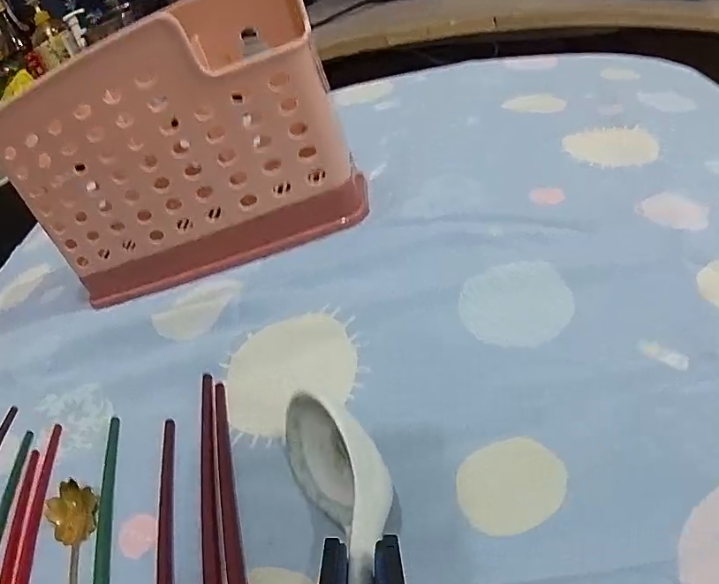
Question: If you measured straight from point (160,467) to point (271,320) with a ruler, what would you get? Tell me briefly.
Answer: About 8.5 centimetres.

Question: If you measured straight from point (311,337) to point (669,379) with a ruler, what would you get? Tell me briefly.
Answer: About 14.7 centimetres.

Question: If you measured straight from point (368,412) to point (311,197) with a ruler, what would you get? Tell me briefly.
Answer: About 13.8 centimetres.

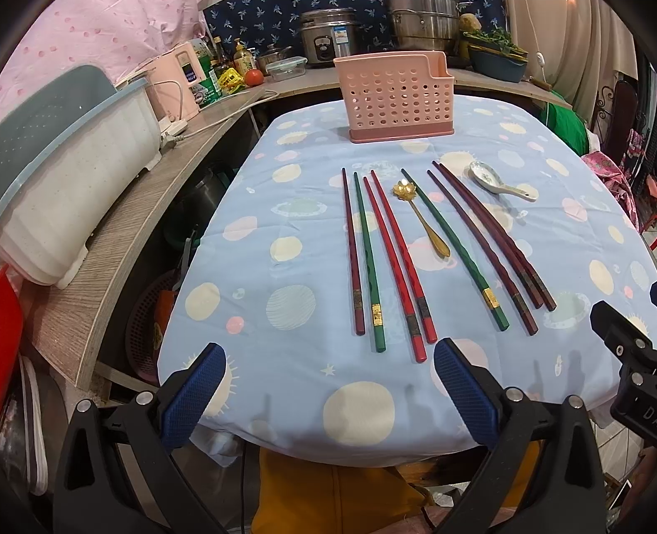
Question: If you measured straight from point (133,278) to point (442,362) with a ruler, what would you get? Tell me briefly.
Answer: About 70.3 centimetres.

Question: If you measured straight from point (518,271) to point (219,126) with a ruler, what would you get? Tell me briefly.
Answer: About 54.9 centimetres.

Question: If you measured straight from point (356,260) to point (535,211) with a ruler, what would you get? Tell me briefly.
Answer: About 23.7 centimetres.

